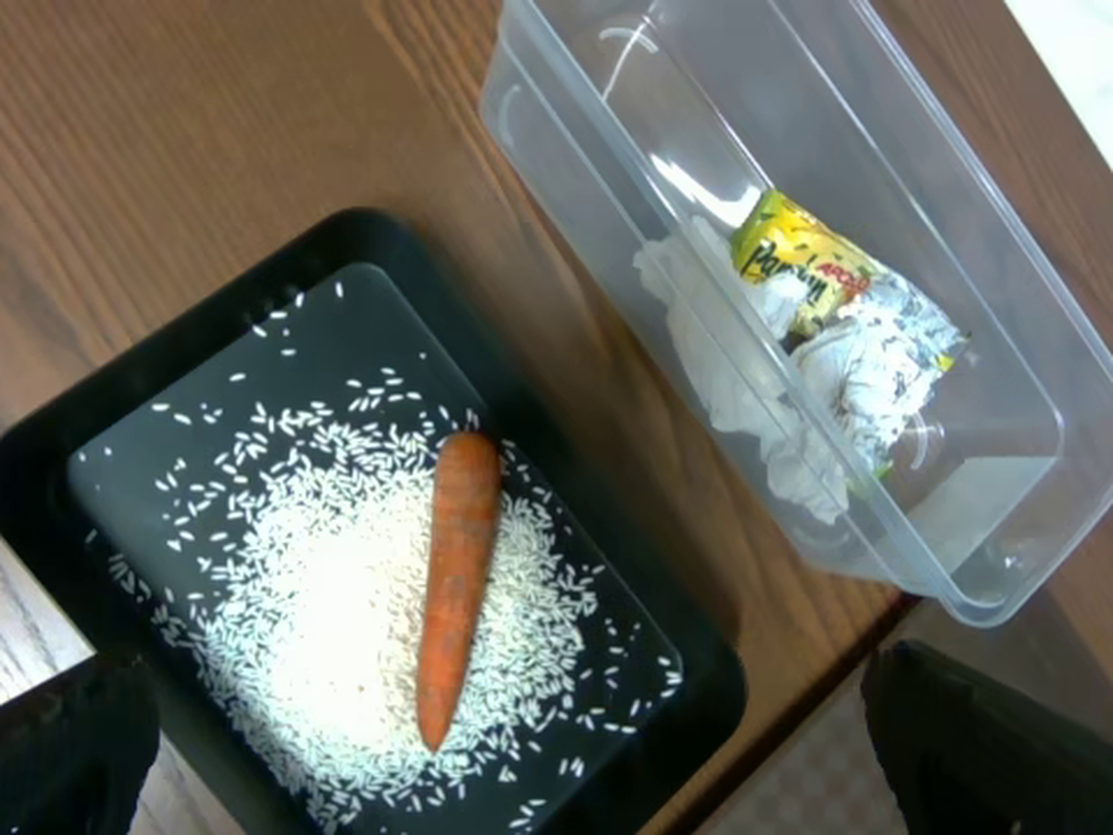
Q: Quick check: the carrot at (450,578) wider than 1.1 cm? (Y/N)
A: Y
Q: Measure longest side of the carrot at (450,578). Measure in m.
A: My estimate is 0.128 m.
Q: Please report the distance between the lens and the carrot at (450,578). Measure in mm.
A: Roughly 309 mm from the viewpoint.
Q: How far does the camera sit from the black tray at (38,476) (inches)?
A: The camera is 11.4 in from the black tray at (38,476).
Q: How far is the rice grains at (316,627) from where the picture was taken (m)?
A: The depth is 0.314 m.
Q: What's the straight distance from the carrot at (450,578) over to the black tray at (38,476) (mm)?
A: Somewhere around 166 mm.
